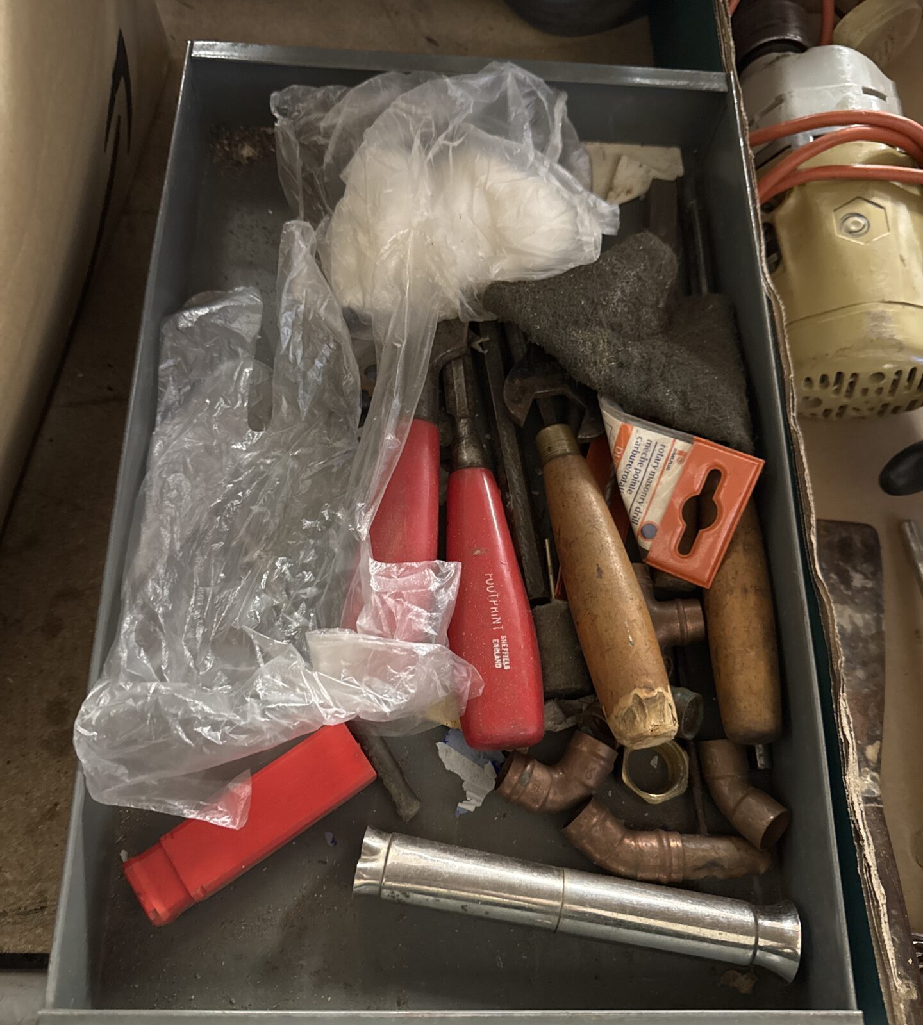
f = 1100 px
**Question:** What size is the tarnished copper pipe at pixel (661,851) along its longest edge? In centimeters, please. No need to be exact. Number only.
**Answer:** 9

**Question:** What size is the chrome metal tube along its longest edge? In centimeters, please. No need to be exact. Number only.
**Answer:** 18

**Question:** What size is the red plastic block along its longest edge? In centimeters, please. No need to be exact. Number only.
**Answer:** 11

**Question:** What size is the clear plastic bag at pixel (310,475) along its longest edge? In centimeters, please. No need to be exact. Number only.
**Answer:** 37

